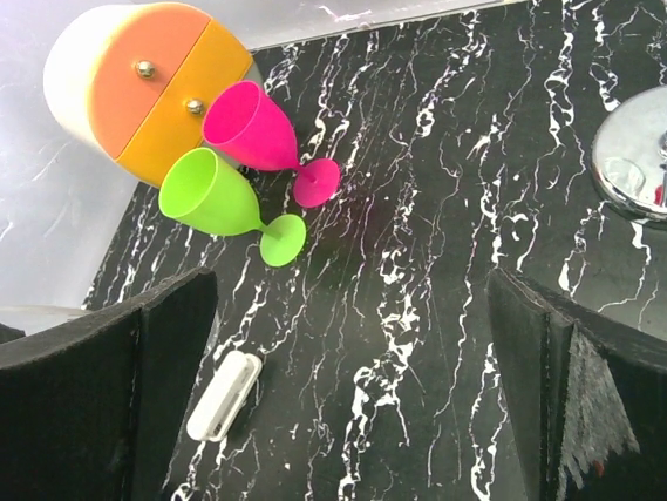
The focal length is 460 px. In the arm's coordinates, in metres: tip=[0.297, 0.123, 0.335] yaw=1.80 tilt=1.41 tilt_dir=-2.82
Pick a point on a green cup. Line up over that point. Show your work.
Green cup: at (189, 187)
Where the gripper would land: (540, 400)
Error right in the image ≈ -0.313 m
Error up in the image ≈ 0.231 m
Image right, in the arm's axes = (cos(yaw), sin(yaw)) = (cos(1.80), sin(1.80)) = (-0.227, 0.974)
Image up, in the arm's axes = (-sin(yaw), cos(yaw)) = (-0.974, -0.227)
Move = error right × image right + error up × image up = -0.313 × (-0.227, 0.974) + 0.231 × (-0.974, -0.227) = (-0.154, -0.357) m
Target = tip + move = (0.297, 0.123) + (-0.154, -0.357) = (0.143, -0.234) m
Length of the move = √((-0.154)² + (-0.357)²) = 0.389 m
Lined up before moving (within 0.02 m)? 0.389 ≥ 0.02, so no
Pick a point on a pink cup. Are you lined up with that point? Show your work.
Pink cup: at (251, 124)
Where the gripper would land: (540, 400)
Error right in the image ≈ -0.210 m
Error up in the image ≈ 0.265 m
Image right, in the arm's axes = (cos(yaw), sin(yaw)) = (cos(1.80), sin(1.80)) = (-0.227, 0.974)
Image up, in the arm's axes = (-sin(yaw), cos(yaw)) = (-0.974, -0.227)
Move = error right × image right + error up × image up = -0.210 × (-0.227, 0.974) + 0.265 × (-0.974, -0.227) = (-0.210, -0.265) m
Target = tip + move = (0.297, 0.123) + (-0.210, -0.265) = (0.087, -0.142) m
Length of the move = √((-0.210)² + (-0.265)²) = 0.338 m
Lined up (within 0.02 m)? 0.338 ≥ 0.02, so no
